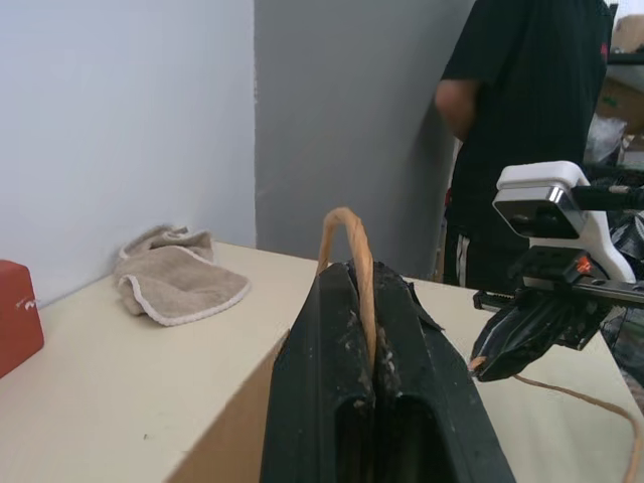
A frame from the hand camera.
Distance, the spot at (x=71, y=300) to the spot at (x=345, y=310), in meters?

approx 0.683 m

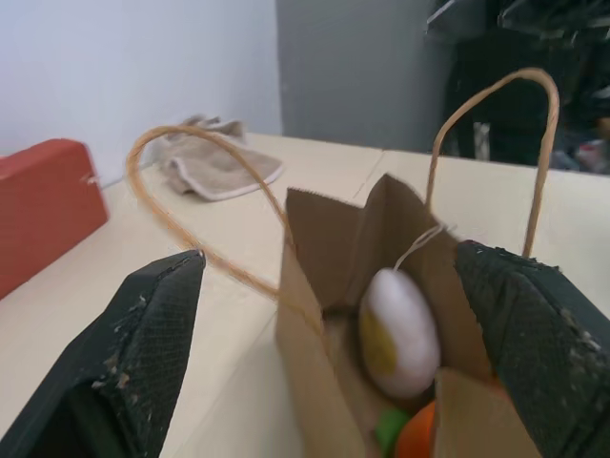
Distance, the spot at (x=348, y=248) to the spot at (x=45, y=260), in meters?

approx 0.385 m

